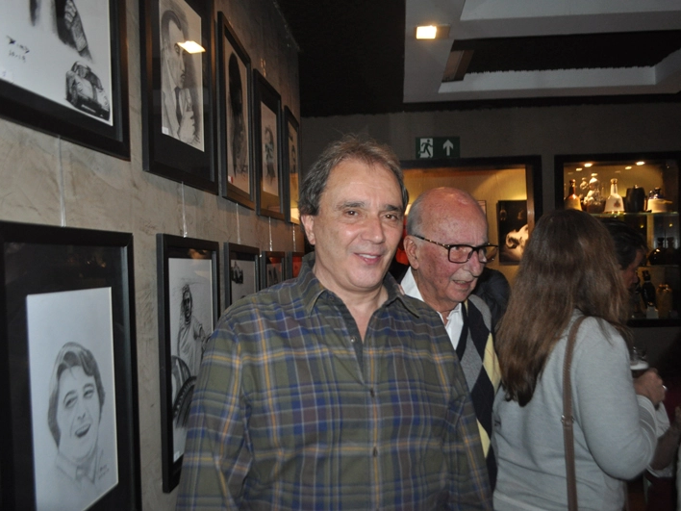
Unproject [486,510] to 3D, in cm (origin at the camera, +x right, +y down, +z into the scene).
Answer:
(38, 67, 139)

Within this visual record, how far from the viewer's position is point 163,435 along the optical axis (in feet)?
4.35

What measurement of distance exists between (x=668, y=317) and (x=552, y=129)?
230 cm

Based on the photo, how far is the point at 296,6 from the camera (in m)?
3.12

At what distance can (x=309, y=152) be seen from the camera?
228 inches

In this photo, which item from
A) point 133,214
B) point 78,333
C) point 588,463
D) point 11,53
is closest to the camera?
point 11,53

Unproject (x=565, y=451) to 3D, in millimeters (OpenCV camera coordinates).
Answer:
(638, 557, 1486)

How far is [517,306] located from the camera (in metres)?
1.65

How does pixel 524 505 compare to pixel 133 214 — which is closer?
pixel 133 214

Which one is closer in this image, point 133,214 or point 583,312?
point 133,214

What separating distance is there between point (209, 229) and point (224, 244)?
0.57 ft

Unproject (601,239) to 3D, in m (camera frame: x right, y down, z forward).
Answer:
(0.81, -0.05, 1.62)

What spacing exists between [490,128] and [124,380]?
5148 millimetres

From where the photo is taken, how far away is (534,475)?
155 cm

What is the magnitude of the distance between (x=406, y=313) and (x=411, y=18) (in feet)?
7.93

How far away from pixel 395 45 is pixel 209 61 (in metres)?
2.32

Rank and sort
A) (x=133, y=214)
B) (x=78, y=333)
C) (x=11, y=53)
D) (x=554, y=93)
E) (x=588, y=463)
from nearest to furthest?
(x=11, y=53), (x=78, y=333), (x=133, y=214), (x=588, y=463), (x=554, y=93)

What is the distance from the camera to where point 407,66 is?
4126 millimetres

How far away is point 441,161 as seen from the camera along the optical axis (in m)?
5.57

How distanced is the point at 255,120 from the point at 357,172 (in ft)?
3.88

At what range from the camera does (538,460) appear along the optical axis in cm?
153

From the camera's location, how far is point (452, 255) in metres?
1.87

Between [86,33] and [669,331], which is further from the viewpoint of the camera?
[669,331]
